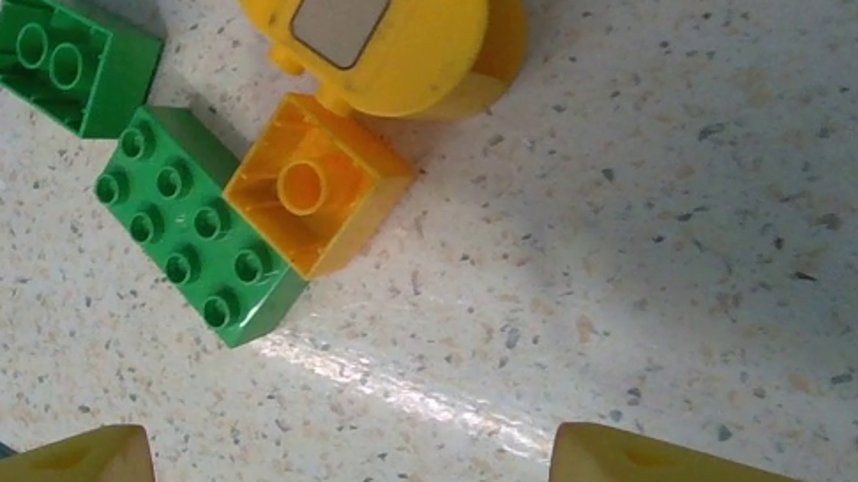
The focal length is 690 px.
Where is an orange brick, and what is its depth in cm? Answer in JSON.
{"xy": [316, 182], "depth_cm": 16.5}
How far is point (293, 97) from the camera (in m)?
0.16
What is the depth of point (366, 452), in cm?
18.2
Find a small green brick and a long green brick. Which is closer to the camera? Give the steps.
Small green brick: pixel (71, 55), depth ≈ 20.0 cm
Long green brick: pixel (196, 226), depth ≈ 17.6 cm
Depths: 17.6 < 20.0
Closer: long green brick
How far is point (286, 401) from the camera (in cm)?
19.3
